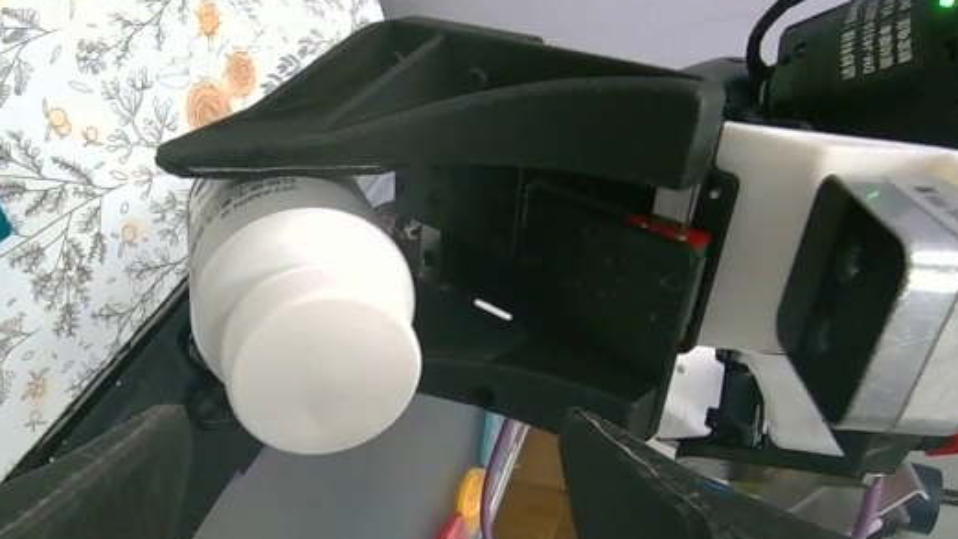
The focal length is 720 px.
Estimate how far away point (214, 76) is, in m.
0.439
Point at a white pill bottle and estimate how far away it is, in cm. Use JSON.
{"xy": [304, 293], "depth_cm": 13.3}
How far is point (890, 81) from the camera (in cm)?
18.6
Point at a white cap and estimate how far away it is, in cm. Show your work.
Pixel: (319, 348)
Edge pixels: (223, 360), (420, 360)
Size in pixels = 420 - 223 = 197 px
Real size ~ 3.9 cm
Distance = focal length * real size / size in pixels = 720 * 3.9 / 197 = 14.3 cm
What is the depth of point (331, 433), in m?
0.149
